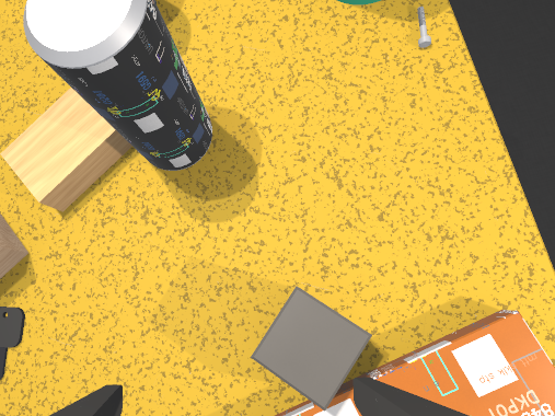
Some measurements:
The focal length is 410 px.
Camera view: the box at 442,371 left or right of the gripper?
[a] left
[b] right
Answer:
b
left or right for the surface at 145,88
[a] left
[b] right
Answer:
a
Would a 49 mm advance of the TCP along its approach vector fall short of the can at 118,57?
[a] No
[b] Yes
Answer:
a
